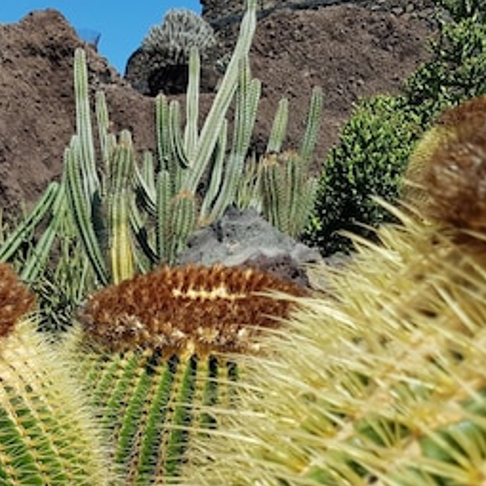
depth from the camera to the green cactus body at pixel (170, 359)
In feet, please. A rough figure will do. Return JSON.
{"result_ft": 7}

